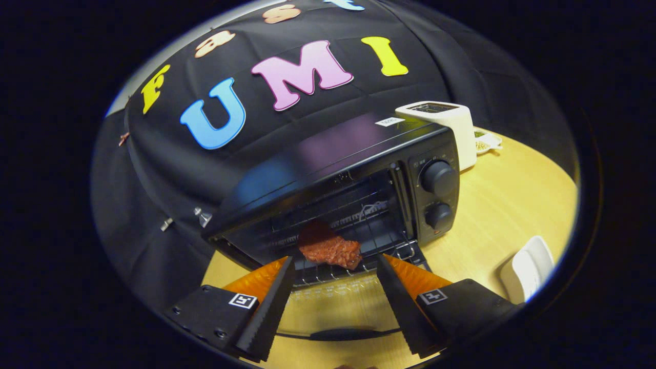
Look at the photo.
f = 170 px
The image puts point (x=452, y=187) at a depth of 133 mm.
Looking at point (x=395, y=183) and the white toaster at pixel (x=446, y=123), the one further back is the white toaster at pixel (x=446, y=123).
Relative to the camera, point (x=316, y=255) sits at a depth of 177 mm.
In camera coordinates, point (x=451, y=135) has a depth of 115 mm.
Point (x=205, y=196) sits 646 mm from the camera.
The camera depth at point (x=252, y=79) is 473 mm.
